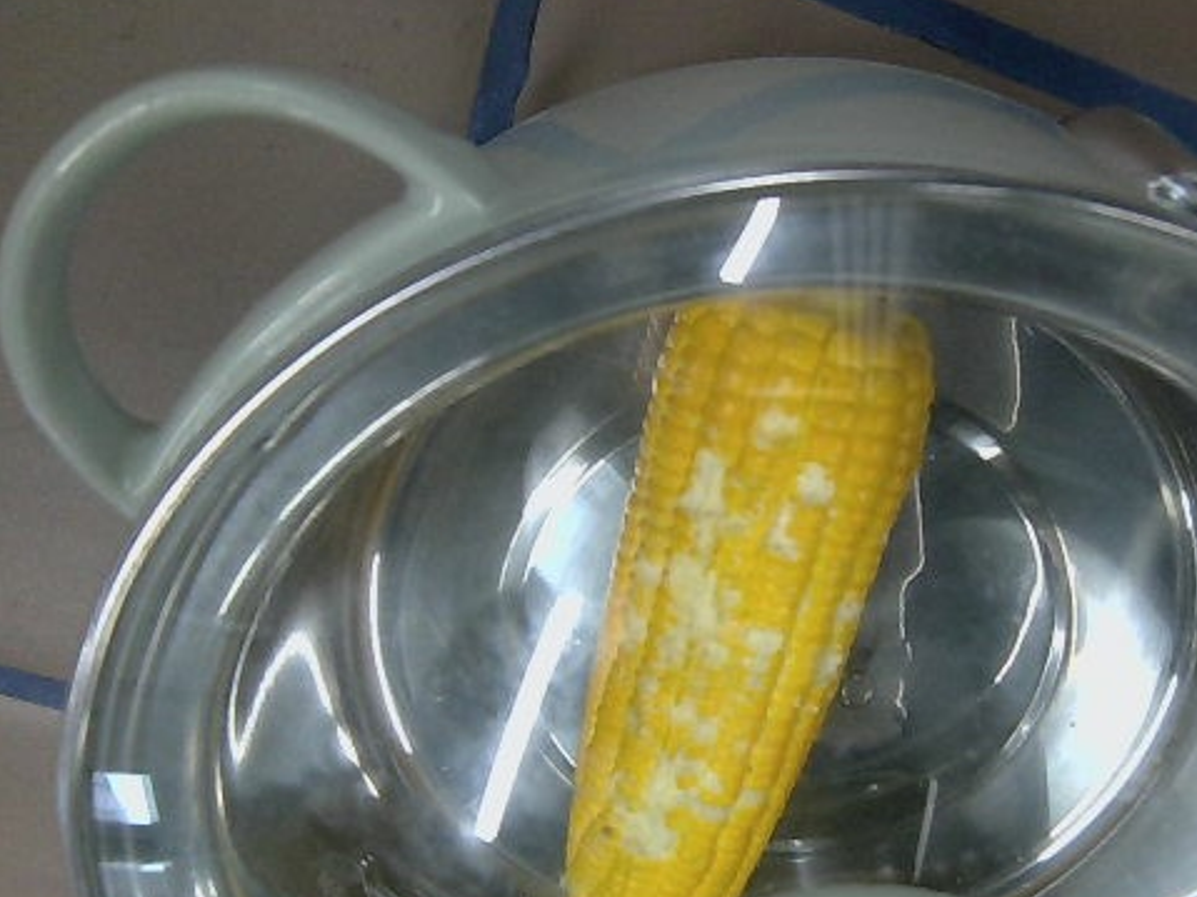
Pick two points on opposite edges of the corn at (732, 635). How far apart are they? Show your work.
Real span ≈ 4.7 cm
Edges: (607, 609), (844, 660)
Span in the image = sqrt((844 - 607)^2 + (660 - 609)^2) = 242 px
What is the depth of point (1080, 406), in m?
0.248
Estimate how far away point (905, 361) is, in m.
0.197
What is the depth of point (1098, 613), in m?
0.274
